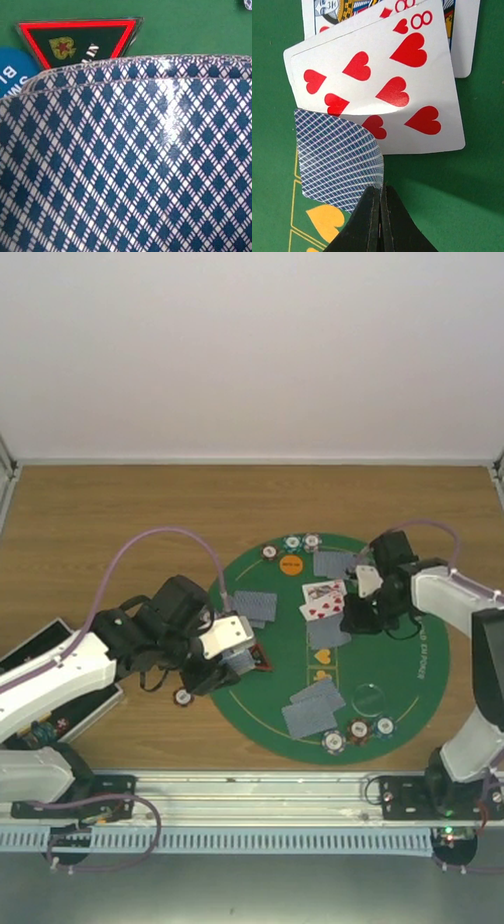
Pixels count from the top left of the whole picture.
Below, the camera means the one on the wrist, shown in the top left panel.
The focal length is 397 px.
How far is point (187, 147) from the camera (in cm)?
6.7
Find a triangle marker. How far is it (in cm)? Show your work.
Pixel: (79, 39)
Edges: (28, 46), (131, 42)
Span in the image = √((131 - 28)² + (46 - 42)²) = 103 px
Physical span ≈ 5.3 cm
Distance from the camera = focal length × physical span / span in the image = 397 × 5.3 / 103 = 20.4 cm
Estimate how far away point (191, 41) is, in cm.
22.2
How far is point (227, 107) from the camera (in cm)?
6.8
